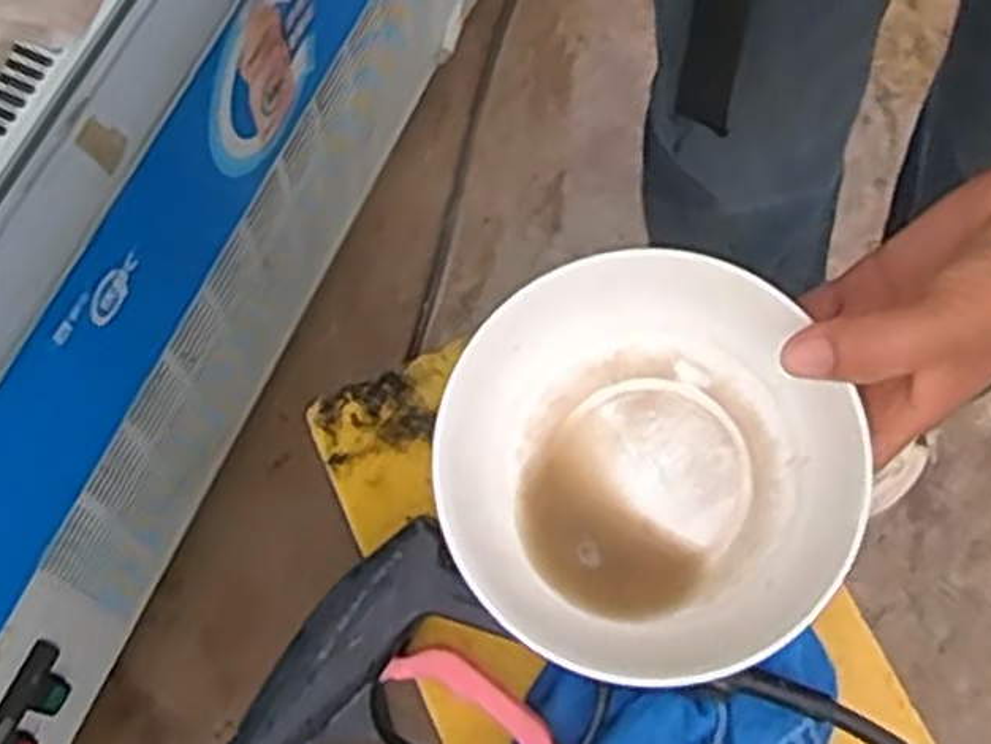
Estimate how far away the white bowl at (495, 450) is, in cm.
40.5
